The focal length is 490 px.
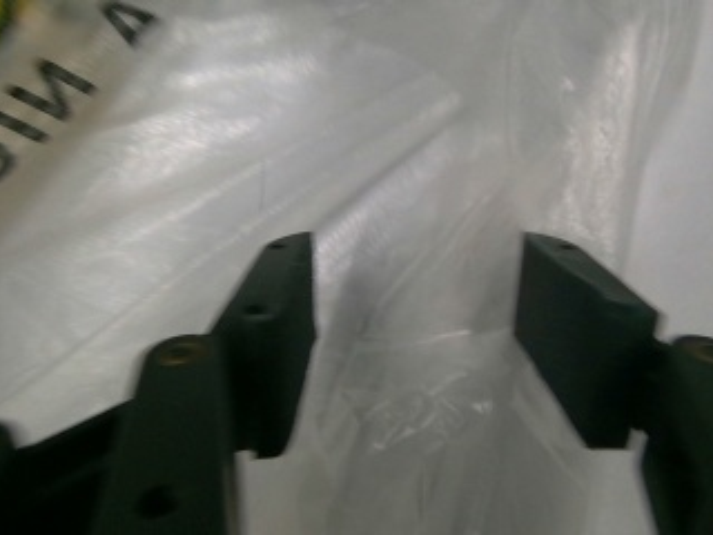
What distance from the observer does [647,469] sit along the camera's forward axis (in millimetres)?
73

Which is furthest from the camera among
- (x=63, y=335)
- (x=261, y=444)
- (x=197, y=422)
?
(x=63, y=335)

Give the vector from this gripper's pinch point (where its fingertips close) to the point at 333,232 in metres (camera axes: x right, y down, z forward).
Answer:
(-0.018, -0.006, 0.041)

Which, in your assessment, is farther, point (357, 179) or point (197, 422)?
point (357, 179)

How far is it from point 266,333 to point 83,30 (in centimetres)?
13.2

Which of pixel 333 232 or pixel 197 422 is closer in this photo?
pixel 197 422

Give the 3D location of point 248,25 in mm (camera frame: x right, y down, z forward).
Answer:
(-35, -78, 158)

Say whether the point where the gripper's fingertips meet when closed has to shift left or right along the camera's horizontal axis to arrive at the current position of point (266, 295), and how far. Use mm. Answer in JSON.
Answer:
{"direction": "left", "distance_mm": 26}

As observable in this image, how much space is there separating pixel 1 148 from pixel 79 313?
54 millimetres

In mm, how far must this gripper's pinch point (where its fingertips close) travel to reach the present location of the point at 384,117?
65

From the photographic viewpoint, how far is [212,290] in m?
0.15

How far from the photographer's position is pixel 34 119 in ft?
0.50

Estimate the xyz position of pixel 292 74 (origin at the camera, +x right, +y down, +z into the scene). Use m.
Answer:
(-0.021, -0.064, 0.161)

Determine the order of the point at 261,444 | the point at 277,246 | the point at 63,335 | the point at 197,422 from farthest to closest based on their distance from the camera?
1. the point at 63,335
2. the point at 277,246
3. the point at 261,444
4. the point at 197,422

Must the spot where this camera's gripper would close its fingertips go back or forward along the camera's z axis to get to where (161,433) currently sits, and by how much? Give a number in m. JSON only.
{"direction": "back", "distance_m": 0.048}

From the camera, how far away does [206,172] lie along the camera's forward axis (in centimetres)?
15.7

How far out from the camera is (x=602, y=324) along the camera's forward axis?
0.08m

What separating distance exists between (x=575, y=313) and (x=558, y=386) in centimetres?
1.6

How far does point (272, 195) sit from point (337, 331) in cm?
4.8

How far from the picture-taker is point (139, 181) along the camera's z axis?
157mm

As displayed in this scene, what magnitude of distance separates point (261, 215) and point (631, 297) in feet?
0.36

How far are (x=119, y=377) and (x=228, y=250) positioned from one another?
47 millimetres

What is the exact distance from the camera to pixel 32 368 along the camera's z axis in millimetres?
140

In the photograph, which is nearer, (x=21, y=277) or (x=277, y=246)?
(x=277, y=246)

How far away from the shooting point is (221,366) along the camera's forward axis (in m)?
0.07

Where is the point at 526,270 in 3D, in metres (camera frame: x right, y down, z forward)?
(0.039, 0.001, 0.108)

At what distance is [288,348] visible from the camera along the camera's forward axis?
0.275ft
